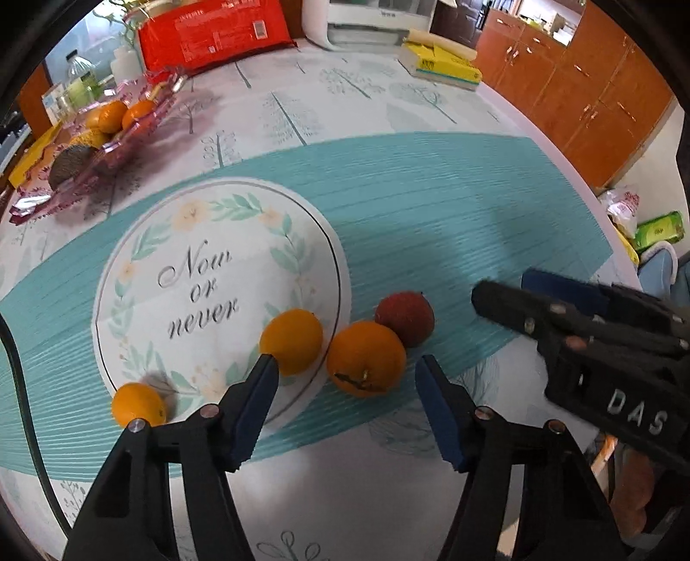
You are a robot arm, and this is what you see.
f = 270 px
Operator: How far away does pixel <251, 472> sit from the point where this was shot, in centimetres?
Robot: 11.9cm.
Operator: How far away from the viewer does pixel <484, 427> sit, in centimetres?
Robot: 6.4cm.
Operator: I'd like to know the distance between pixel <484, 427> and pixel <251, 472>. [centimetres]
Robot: 12.6cm.
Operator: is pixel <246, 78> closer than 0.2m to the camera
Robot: No.
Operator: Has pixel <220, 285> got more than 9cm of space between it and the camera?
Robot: Yes.
